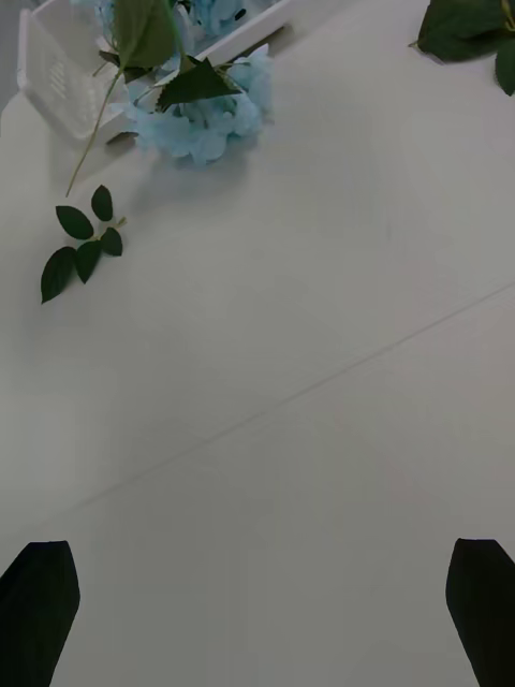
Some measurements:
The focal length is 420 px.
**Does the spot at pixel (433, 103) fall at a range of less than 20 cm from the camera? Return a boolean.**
False

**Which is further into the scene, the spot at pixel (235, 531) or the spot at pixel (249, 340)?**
That's the spot at pixel (249, 340).

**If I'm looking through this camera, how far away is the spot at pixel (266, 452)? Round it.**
31 cm.

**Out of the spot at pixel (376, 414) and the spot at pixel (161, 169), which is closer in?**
The spot at pixel (376, 414) is closer.

